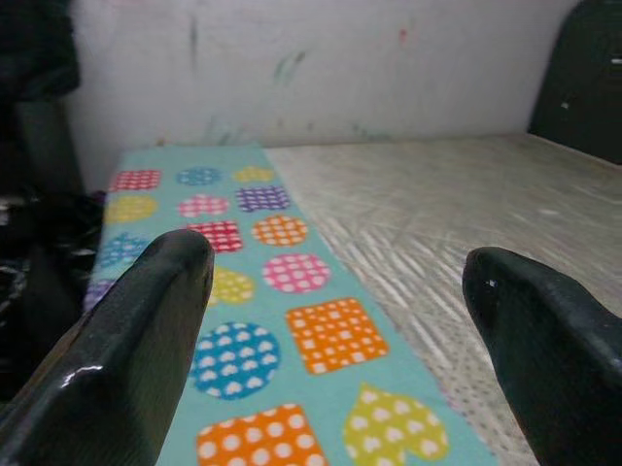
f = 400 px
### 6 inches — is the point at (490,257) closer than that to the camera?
Yes.

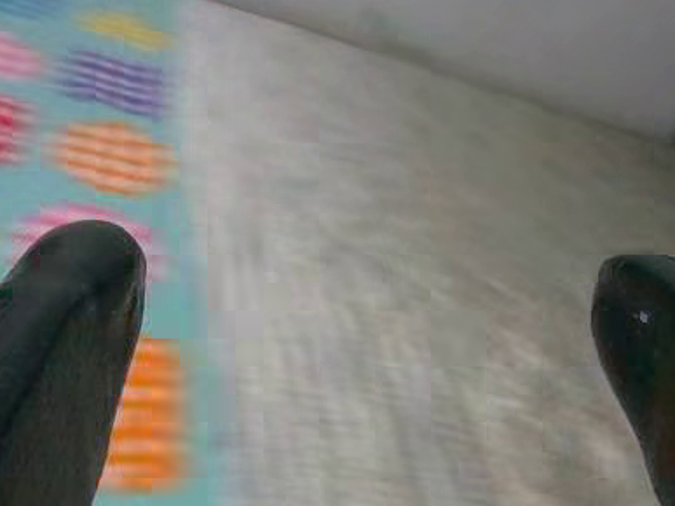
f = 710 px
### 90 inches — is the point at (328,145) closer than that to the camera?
Yes.

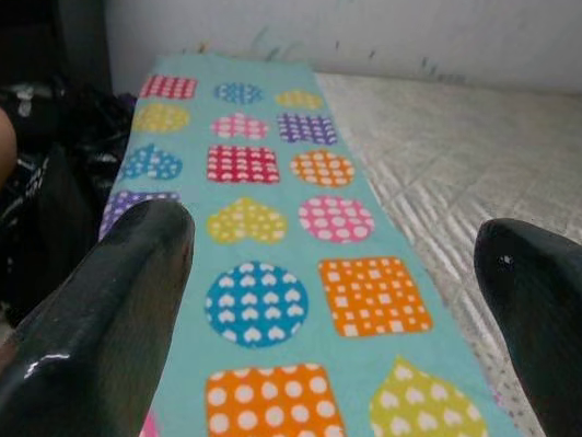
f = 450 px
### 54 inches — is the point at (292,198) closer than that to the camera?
Yes.

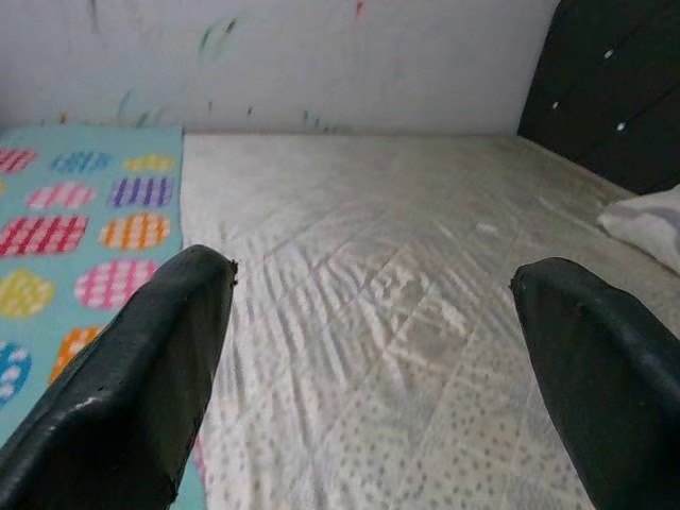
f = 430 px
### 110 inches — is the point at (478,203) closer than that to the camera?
Yes.

